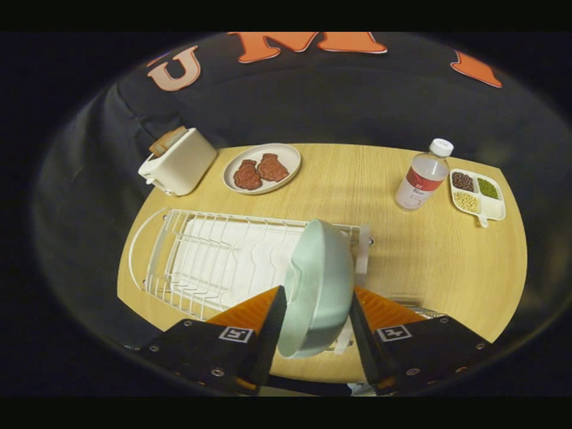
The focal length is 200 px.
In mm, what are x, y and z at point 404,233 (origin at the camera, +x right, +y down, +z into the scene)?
(217, 39, 312)

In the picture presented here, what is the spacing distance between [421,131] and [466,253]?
34.2 centimetres

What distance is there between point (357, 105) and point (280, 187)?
0.290m

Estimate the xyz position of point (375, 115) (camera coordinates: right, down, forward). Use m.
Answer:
(0.202, -0.274, 0.371)

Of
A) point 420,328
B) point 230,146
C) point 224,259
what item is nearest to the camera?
point 420,328

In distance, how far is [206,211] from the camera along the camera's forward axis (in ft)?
1.506

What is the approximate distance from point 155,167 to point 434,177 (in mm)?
571

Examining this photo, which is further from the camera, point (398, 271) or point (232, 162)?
point (232, 162)

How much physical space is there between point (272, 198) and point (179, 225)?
25.9 centimetres

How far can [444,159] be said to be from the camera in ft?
0.655

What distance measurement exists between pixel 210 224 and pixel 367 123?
462 millimetres

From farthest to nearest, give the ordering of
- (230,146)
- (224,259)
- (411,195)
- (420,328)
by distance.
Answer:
(230,146) > (224,259) > (411,195) > (420,328)

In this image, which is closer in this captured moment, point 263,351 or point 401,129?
point 263,351

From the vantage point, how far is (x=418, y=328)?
0.197ft

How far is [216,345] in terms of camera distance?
63mm

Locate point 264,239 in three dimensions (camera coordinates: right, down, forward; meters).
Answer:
(-0.043, 0.054, 0.373)

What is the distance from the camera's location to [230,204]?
450 mm

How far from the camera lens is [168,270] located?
1.312ft

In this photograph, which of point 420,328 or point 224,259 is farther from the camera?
point 224,259

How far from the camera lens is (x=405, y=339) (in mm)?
55

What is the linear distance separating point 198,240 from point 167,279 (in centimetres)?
14.5

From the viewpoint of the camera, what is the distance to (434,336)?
5.0cm

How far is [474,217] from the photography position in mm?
268
